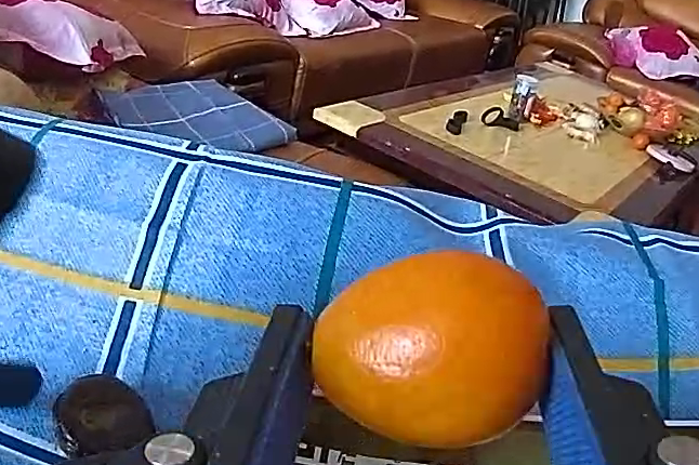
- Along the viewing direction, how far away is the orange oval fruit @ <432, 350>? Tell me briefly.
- I'd estimate 9.8 cm.
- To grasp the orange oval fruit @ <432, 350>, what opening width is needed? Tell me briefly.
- Approximately 3.8 cm.
